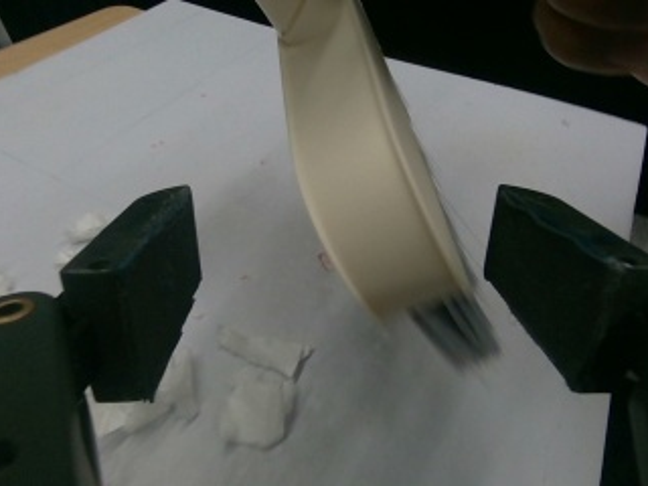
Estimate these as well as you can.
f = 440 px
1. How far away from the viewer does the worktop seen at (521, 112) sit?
0.372 m
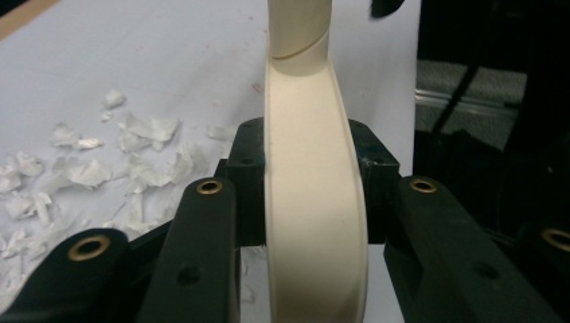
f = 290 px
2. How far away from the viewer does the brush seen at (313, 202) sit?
0.078 m
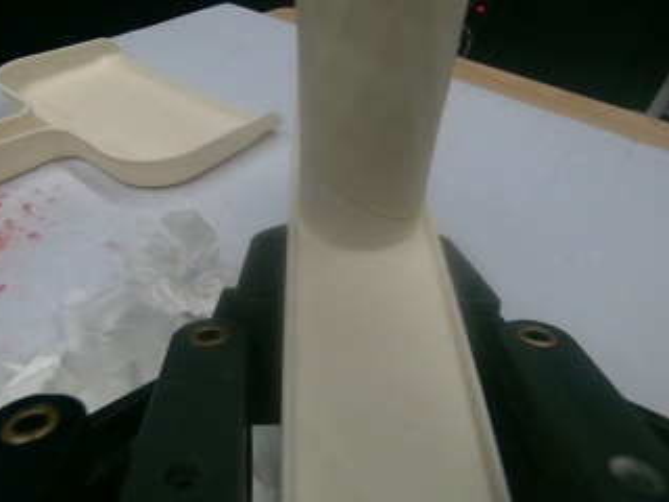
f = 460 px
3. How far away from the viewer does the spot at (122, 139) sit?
0.267 m
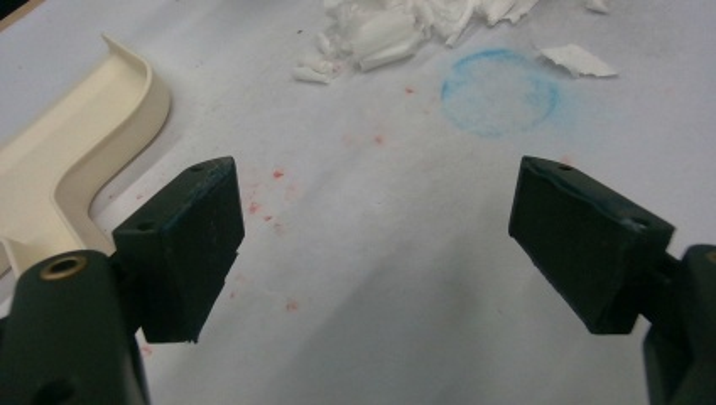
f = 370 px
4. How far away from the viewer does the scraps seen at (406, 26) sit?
0.175 m
